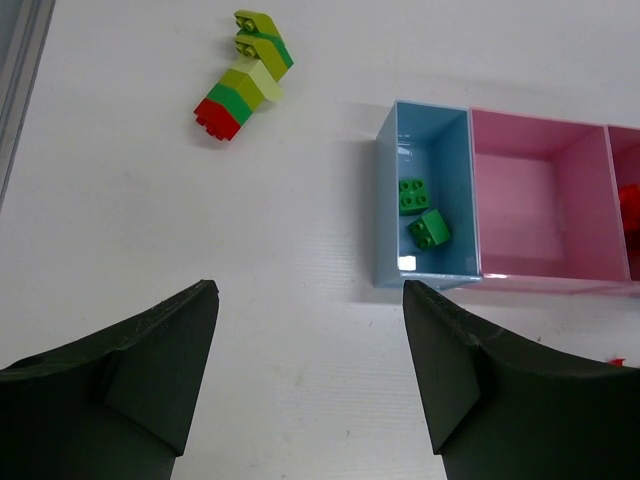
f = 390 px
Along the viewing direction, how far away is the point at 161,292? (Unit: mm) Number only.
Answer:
356
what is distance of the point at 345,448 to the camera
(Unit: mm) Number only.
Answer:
349
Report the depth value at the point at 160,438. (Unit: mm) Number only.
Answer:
99
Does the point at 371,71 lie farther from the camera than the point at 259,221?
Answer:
Yes
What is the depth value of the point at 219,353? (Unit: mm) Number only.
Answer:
351
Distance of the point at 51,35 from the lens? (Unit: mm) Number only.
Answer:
398
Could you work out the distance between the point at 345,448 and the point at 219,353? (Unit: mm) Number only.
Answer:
142
